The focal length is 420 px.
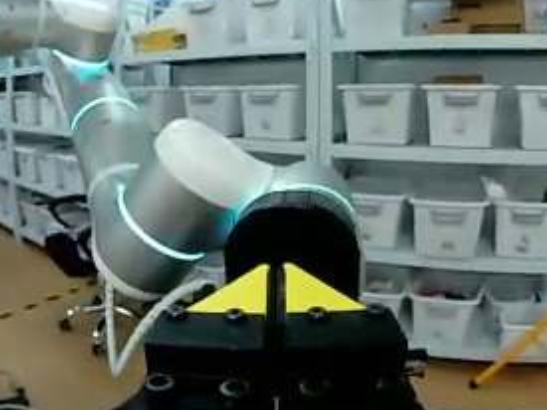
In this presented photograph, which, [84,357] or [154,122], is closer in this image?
[84,357]

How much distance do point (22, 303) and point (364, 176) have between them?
2.009m

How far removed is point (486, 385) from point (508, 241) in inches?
23.81

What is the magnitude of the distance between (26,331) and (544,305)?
2.383 meters

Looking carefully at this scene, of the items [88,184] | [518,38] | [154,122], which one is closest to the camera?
[88,184]

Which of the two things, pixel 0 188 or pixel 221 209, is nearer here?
pixel 221 209

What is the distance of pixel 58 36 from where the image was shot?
1.749ft

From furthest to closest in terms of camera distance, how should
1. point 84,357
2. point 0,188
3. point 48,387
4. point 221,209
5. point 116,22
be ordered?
point 0,188, point 84,357, point 48,387, point 116,22, point 221,209

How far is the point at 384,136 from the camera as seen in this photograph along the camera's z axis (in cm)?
154.8

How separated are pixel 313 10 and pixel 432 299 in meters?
1.279

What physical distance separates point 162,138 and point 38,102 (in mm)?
2823

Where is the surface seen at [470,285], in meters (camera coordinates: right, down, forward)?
(0.890, 0.406, 1.766)

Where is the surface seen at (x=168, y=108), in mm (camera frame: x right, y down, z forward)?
(-521, -463, 1982)

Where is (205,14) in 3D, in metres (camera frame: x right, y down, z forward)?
(-0.322, -0.873, 1.792)

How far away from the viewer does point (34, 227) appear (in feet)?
9.498

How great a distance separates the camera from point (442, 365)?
1644 millimetres

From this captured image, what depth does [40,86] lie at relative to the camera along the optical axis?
9.640ft

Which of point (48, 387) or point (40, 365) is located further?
point (40, 365)

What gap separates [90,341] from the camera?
6.014 feet

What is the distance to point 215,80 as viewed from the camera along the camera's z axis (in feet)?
7.630

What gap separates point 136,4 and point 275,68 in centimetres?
114.7

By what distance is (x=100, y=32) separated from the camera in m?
0.576

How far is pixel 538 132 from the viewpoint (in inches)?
50.48
